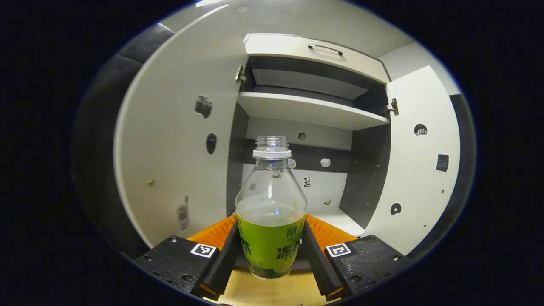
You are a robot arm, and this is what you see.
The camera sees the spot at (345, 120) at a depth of 42 cm.
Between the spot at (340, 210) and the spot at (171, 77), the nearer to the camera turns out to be the spot at (171, 77).
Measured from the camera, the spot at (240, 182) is 55 cm away.
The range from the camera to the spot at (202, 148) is 19 cm.
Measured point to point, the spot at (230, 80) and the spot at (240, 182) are 45 cm apart.
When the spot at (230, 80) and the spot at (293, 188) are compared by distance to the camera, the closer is the spot at (293, 188).
